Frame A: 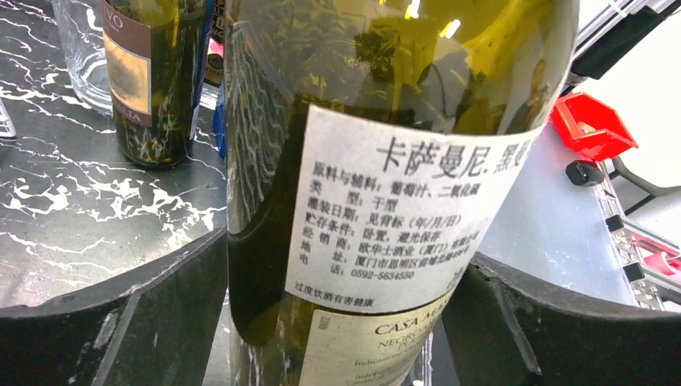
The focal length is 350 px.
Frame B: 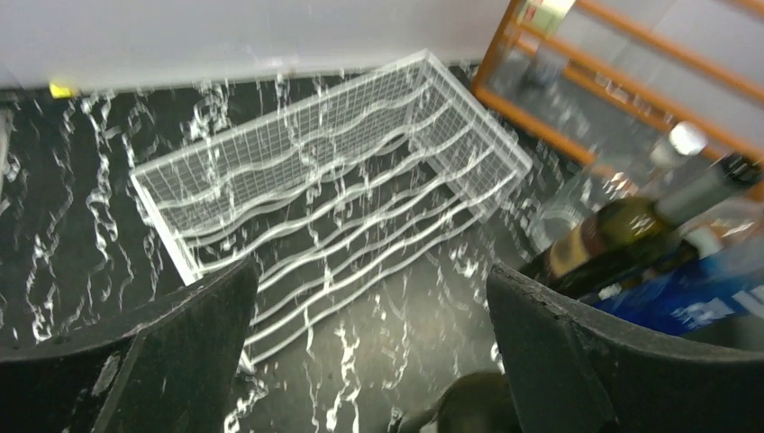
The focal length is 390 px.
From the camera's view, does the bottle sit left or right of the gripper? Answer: Right
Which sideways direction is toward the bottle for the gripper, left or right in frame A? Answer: Left
